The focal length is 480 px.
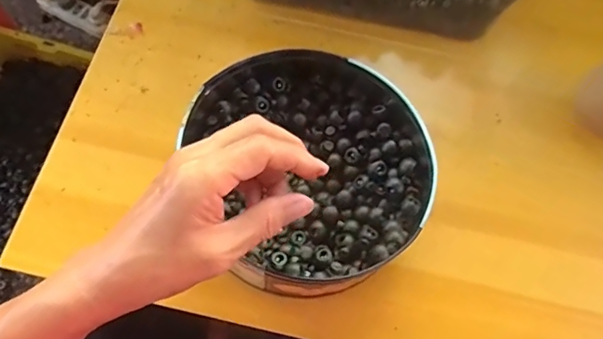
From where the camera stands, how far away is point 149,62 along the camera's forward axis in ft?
1.522

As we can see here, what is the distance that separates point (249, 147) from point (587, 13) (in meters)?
0.425

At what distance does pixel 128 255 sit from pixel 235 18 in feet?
1.014

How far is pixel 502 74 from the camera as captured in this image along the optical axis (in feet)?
1.588

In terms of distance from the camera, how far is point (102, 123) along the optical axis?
17.37 inches

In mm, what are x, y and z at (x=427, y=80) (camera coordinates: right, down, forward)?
(125, -89, 479)

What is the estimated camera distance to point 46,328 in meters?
0.263

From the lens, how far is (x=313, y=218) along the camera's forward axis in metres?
0.399

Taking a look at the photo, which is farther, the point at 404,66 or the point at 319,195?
the point at 404,66

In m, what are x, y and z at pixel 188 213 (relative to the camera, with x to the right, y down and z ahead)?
(-0.060, 0.023, 0.255)

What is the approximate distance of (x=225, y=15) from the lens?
0.494 metres

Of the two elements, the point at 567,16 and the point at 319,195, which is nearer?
the point at 319,195

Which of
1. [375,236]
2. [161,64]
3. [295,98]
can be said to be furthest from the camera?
[161,64]

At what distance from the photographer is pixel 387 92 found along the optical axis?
42.5 cm

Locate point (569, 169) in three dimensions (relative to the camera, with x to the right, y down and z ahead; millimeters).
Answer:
(242, 0, 435)

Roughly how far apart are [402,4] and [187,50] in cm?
21.3

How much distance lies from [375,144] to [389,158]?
0.017 meters

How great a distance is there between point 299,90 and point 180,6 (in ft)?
0.545

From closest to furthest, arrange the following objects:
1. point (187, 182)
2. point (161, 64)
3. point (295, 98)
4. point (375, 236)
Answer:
point (187, 182) < point (375, 236) < point (295, 98) < point (161, 64)

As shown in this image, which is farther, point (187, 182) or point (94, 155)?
point (94, 155)

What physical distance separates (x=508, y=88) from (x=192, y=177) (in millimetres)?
355

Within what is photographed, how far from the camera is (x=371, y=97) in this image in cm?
42.3

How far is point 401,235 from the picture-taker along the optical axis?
371 mm
